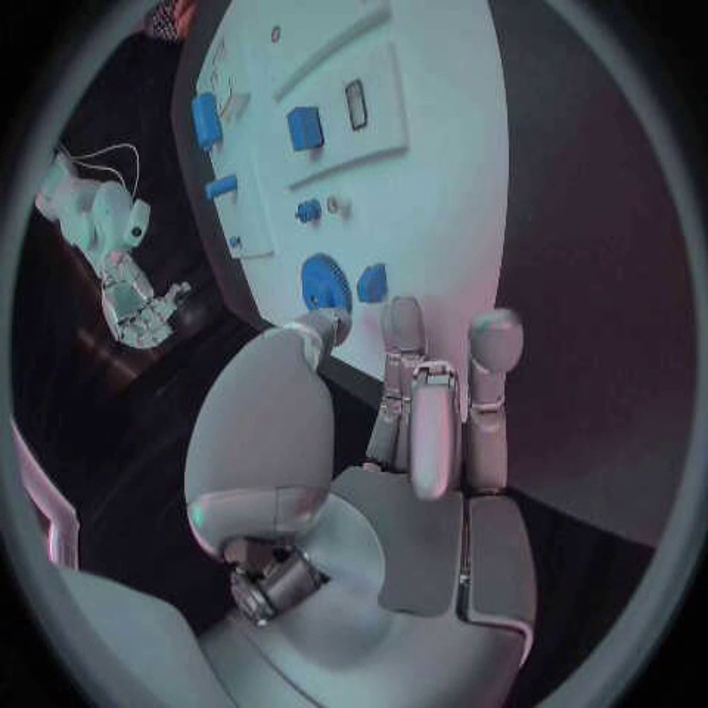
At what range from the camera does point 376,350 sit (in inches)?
7.77

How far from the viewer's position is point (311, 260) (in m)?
0.177

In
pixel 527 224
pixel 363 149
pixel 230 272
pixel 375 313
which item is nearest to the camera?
pixel 527 224

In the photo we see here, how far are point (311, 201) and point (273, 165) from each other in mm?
61

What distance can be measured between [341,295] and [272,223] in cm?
12.2

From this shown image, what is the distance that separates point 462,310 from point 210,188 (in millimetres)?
273

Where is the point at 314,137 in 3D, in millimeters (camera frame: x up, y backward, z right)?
(114, -101, -29)

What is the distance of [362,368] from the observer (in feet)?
0.752

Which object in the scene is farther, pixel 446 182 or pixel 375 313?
pixel 375 313

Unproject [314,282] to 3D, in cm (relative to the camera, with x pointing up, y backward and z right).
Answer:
(5.3, -18.1, -4.1)

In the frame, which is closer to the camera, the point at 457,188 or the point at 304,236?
the point at 457,188

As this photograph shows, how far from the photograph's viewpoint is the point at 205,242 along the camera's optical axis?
466 mm

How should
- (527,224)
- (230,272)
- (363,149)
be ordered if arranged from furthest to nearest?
(230,272) > (363,149) > (527,224)

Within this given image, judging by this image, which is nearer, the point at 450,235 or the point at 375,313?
the point at 450,235

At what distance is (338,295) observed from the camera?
172mm

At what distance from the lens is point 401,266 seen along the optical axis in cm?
13.3

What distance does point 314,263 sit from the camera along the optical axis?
6.88 inches

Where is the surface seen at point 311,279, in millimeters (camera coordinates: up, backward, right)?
(56, -183, -44)

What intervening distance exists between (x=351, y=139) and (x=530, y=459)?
24.6 cm

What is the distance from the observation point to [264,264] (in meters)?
0.264

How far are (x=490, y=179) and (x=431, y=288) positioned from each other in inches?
2.64

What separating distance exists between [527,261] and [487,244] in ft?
0.077

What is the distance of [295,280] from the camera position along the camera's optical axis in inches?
9.13
